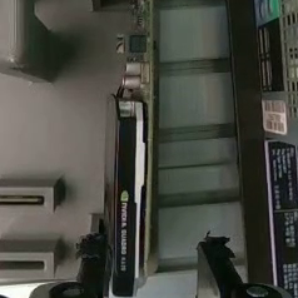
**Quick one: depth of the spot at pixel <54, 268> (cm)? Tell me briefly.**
Approximately 28.0 cm.

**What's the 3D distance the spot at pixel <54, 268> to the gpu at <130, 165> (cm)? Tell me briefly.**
9.6 cm or so.

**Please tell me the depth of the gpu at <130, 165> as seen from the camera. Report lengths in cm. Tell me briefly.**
21.9 cm, roughly.

